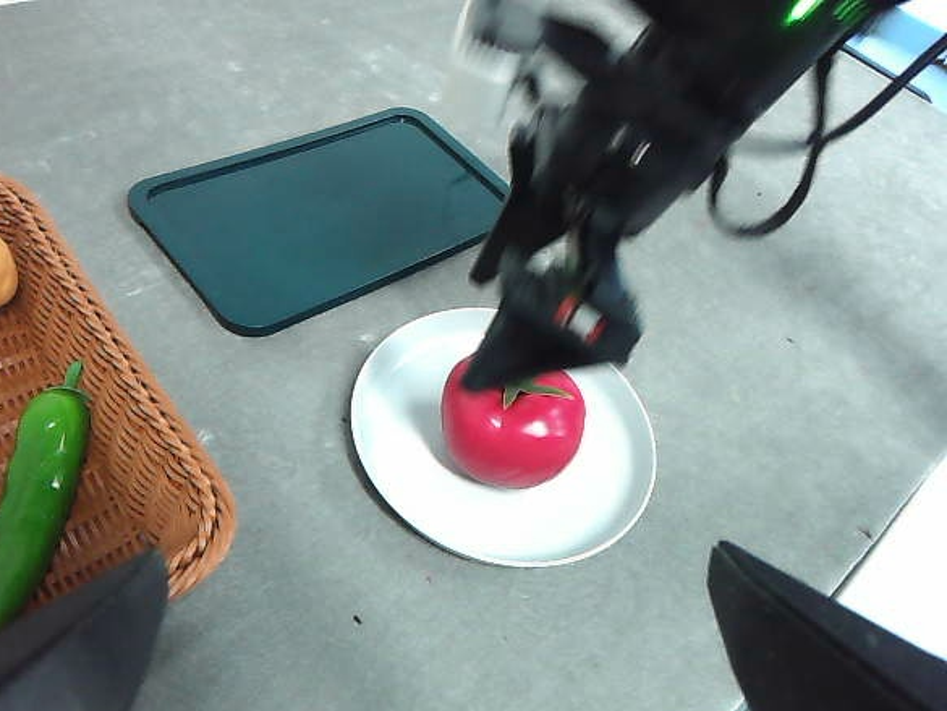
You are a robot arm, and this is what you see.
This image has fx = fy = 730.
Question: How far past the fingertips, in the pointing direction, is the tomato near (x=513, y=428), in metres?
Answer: about 0.250 m

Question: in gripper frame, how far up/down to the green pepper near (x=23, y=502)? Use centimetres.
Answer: down 9.6 cm

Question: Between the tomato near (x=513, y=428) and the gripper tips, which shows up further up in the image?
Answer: the tomato near (x=513, y=428)

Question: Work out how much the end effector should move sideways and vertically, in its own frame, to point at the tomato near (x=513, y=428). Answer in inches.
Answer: right 1.5 in, down 3.3 in

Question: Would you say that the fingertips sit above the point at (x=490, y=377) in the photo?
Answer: no

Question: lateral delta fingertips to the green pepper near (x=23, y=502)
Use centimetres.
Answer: left 19.2 cm

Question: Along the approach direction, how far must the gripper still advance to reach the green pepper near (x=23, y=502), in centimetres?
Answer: about 19.3 cm

